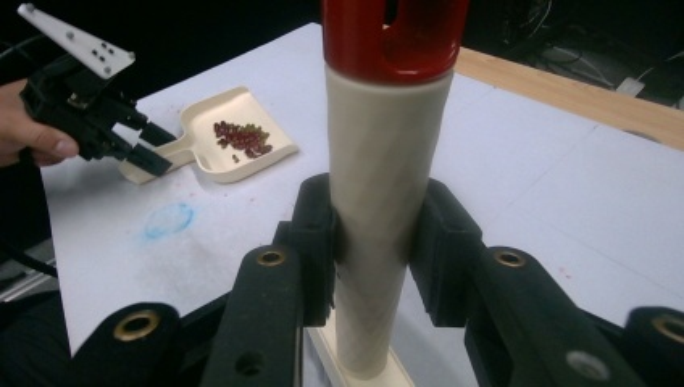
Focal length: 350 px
Can you tell if pixel column 228, row 126 is more than 30 in away from the camera? Reply YES or NO. NO
Using depth, how far is pixel column 228, row 126 from pixel column 112, row 234? Tell me briefly. Just about 7.1 in.
Which one is farther, camera-wise: pixel column 510, row 216 or pixel column 112, row 234? Tell me briefly. Pixel column 112, row 234, by depth.
Does pixel column 471, row 186 lie farther from the camera than pixel column 642, row 63? Reply YES or NO. NO
Is pixel column 155, row 31 nearer the camera than pixel column 333, row 133, or is it the reverse? Tell me briefly. That would be pixel column 333, row 133.
For the log: distance between pixel column 333, row 133 and pixel column 155, row 31? Tell me briefly. ~45.6 in
What distance is there between pixel column 471, row 186 and pixel column 642, row 63? Tell me briefly. Somewhere around 63.1 in.
